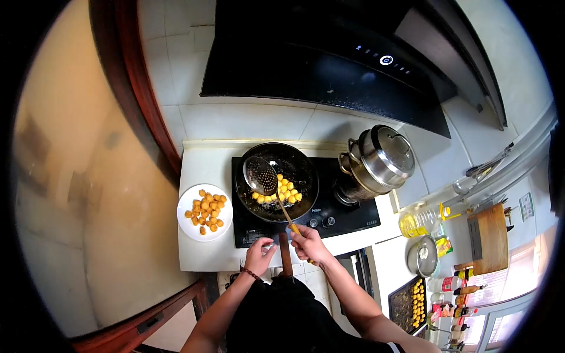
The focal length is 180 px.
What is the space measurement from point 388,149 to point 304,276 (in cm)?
128.4

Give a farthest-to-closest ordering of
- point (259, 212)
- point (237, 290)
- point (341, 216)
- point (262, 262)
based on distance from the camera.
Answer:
1. point (341, 216)
2. point (259, 212)
3. point (262, 262)
4. point (237, 290)

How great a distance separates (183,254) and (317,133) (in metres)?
0.875

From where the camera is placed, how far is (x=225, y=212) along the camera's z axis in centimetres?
72.6

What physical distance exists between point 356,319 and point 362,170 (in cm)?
53.2

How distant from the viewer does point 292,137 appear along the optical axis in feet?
3.006

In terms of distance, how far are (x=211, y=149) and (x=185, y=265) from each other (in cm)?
54.6

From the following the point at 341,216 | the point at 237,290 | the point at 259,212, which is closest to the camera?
the point at 237,290

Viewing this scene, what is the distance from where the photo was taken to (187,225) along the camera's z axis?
2.145 ft

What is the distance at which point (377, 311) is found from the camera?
31.1cm

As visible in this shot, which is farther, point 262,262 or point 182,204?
point 182,204

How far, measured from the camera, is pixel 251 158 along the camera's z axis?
643mm

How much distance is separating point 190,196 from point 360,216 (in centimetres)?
83.9

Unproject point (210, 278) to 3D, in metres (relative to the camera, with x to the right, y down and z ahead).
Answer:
(-0.607, 0.845, 1.170)

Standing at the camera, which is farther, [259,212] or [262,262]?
[259,212]

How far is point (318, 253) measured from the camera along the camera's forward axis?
1.385 ft

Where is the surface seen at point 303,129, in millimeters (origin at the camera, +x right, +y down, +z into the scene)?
(82, -211, 874)

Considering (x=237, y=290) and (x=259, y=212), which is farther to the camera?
(x=259, y=212)

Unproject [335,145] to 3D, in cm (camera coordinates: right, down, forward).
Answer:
(28.3, -15.7, 103.2)

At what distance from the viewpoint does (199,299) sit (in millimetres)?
1066

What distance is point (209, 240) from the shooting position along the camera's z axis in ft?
2.136

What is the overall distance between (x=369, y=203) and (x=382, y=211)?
13.5cm

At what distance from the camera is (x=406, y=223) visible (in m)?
0.878
